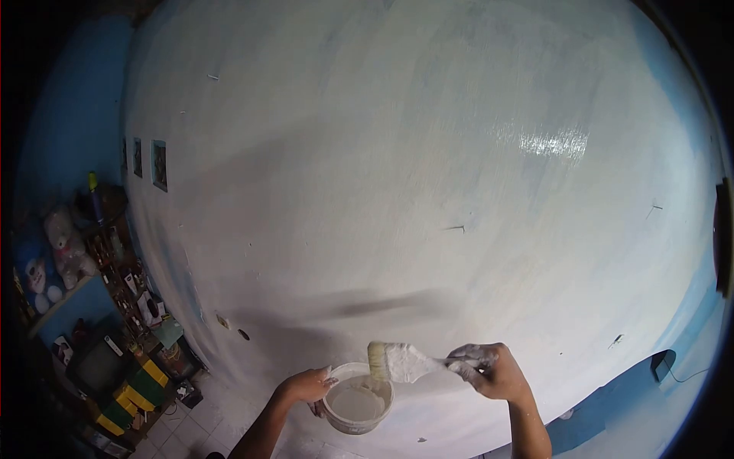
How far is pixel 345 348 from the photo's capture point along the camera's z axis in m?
0.62

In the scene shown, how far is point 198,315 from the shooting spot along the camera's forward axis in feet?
3.19

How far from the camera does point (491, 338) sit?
453mm

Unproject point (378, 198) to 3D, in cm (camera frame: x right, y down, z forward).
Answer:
(1.1, -6.9, 40.6)

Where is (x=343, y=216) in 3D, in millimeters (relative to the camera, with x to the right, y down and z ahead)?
(-54, -41, 443)

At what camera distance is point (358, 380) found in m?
0.51

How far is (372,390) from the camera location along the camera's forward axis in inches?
19.56

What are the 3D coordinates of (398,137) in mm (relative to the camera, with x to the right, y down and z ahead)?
(42, -162, 351)

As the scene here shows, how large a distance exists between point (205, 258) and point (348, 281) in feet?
1.88

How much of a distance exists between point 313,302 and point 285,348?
33.2 cm

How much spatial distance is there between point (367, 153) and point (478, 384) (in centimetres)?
39.1

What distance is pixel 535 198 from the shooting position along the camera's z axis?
0.32 meters

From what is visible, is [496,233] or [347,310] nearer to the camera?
[496,233]

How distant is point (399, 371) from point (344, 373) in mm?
203

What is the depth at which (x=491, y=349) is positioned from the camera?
10.17 inches

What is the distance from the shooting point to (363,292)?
50.6 centimetres

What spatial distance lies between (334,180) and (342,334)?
40.4 cm

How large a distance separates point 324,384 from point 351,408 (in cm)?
19.7

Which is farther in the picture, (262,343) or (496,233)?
(262,343)

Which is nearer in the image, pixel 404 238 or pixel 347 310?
pixel 404 238

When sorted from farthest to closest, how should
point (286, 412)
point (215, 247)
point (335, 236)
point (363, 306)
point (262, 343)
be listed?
point (262, 343) > point (215, 247) > point (363, 306) > point (335, 236) > point (286, 412)

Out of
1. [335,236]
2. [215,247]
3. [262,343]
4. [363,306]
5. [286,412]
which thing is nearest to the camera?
[286,412]

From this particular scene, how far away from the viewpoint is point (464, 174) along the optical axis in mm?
345
